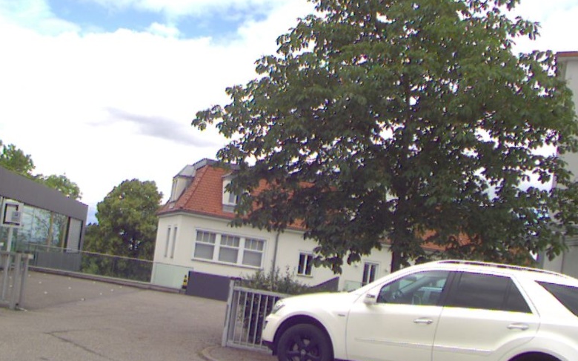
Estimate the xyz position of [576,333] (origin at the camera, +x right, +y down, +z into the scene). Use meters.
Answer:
(3.20, 1.68, 8.47)

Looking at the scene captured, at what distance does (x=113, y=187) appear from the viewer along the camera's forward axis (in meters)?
72.3

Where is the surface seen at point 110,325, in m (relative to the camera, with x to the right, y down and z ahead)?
(-3.54, 2.74, 13.99)

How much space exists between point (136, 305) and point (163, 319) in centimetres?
446

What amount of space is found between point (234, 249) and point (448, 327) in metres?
31.6

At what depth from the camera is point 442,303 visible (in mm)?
9133

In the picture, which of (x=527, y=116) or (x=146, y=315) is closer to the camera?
(x=527, y=116)

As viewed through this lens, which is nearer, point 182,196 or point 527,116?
point 527,116

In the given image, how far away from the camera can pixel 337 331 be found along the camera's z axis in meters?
9.52

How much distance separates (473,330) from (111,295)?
55.7 ft

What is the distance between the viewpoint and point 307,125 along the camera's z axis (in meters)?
12.2

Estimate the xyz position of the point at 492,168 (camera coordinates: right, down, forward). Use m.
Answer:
(3.33, -0.16, 12.63)

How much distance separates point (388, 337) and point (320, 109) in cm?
509

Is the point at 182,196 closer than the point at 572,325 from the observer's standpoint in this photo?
No

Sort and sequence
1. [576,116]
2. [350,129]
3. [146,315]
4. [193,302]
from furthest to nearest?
[193,302] > [146,315] > [350,129] > [576,116]

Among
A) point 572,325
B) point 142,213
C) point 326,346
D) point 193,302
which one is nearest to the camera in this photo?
point 572,325

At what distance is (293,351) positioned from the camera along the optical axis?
32.6ft

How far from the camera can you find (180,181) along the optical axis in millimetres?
42494

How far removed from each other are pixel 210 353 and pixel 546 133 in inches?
282

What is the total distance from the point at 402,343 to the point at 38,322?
6.79 metres

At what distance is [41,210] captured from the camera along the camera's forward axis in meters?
36.1

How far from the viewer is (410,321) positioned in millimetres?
9199

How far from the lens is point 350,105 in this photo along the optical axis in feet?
38.5
